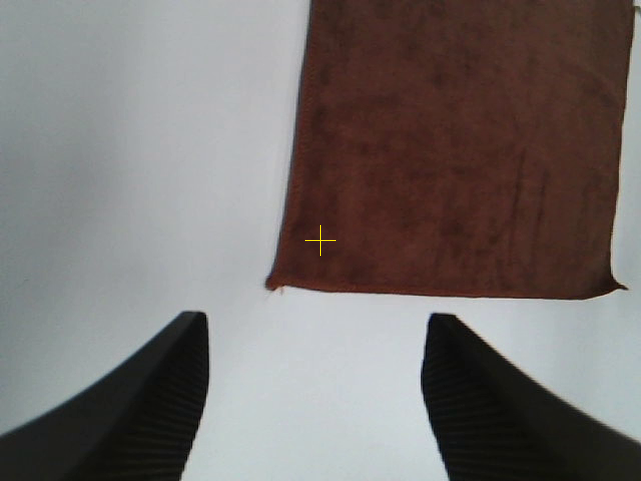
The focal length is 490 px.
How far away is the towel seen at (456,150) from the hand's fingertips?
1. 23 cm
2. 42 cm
1. 23 cm
